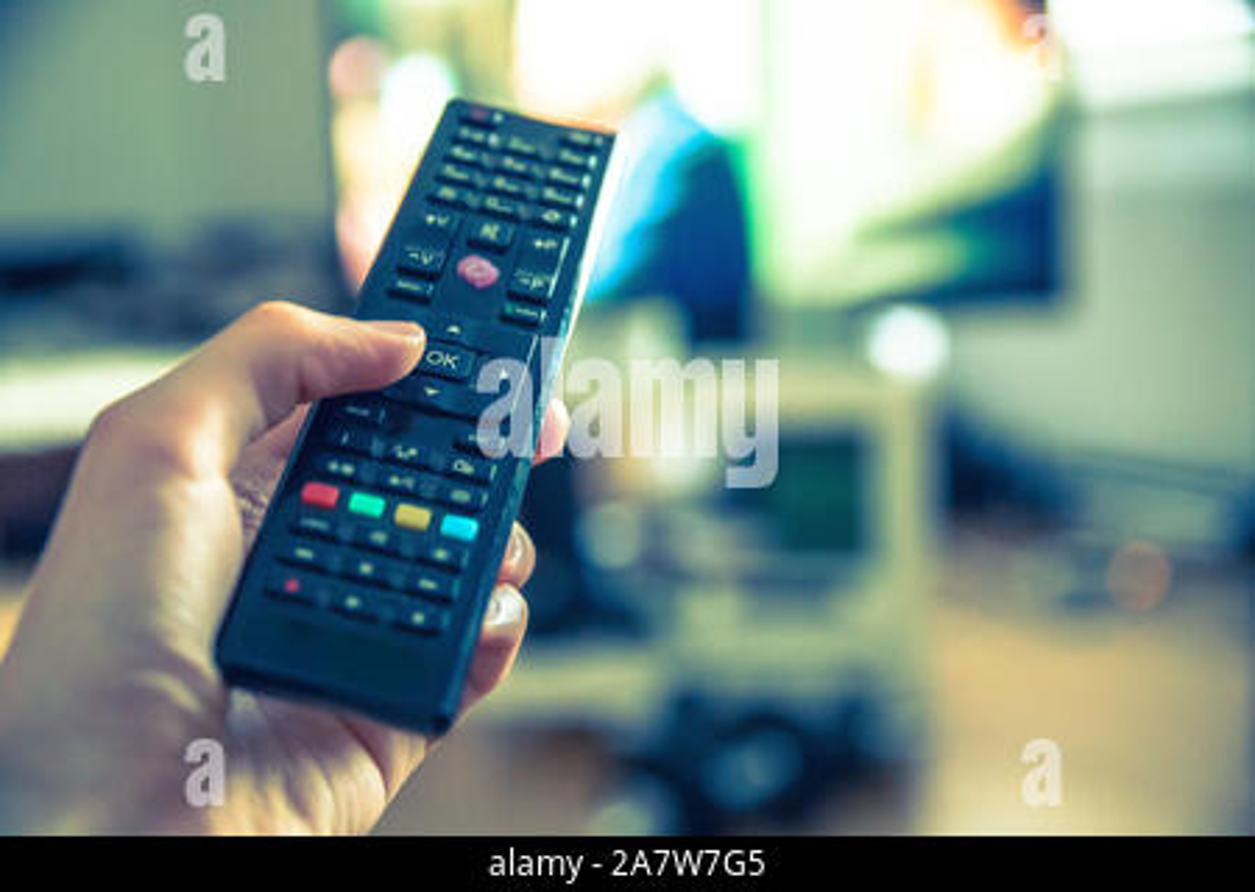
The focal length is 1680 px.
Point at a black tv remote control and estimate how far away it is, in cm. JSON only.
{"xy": [422, 441], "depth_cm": 42.8}
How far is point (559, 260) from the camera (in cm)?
45.3
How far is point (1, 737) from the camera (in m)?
0.368
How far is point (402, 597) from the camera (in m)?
0.404
